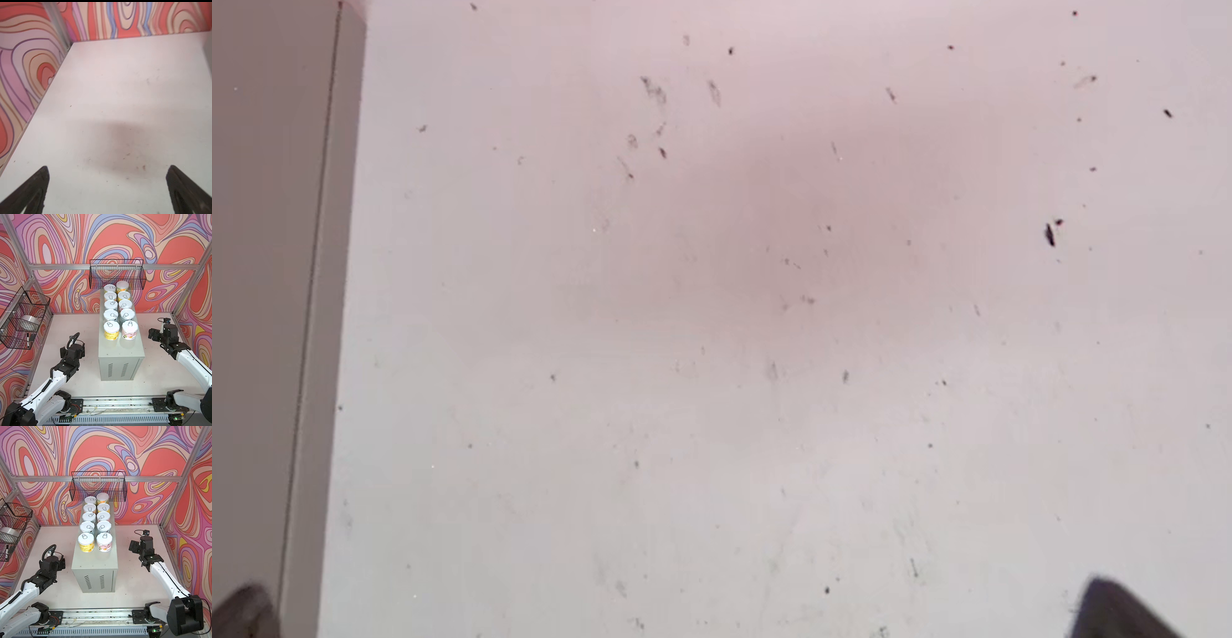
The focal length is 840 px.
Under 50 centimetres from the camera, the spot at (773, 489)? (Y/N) Y.
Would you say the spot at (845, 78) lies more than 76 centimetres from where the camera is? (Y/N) N.
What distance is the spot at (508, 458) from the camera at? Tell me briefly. Maybe 31.5 centimetres.
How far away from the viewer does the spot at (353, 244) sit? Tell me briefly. About 35.3 centimetres.
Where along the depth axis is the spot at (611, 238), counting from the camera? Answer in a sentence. It's 33.9 centimetres away.
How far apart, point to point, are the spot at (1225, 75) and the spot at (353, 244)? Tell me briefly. Estimated: 36.1 centimetres.
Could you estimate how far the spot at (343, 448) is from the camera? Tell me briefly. 32.4 centimetres, roughly.
